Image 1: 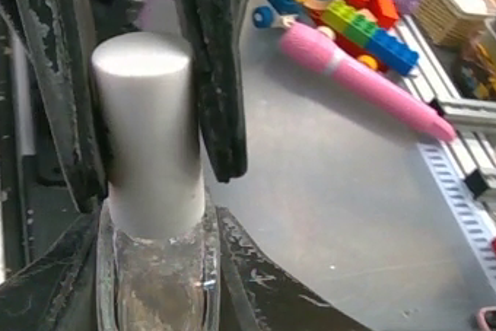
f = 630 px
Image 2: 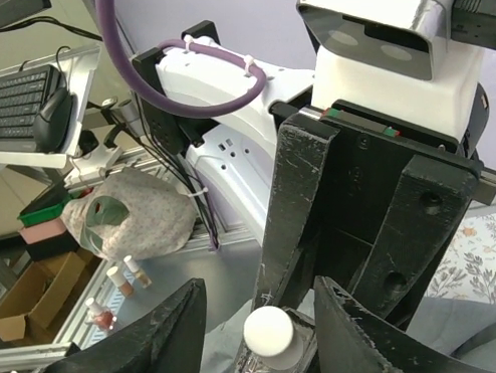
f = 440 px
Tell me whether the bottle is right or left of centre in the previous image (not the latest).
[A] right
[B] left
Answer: B
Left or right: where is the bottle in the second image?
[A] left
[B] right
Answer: A
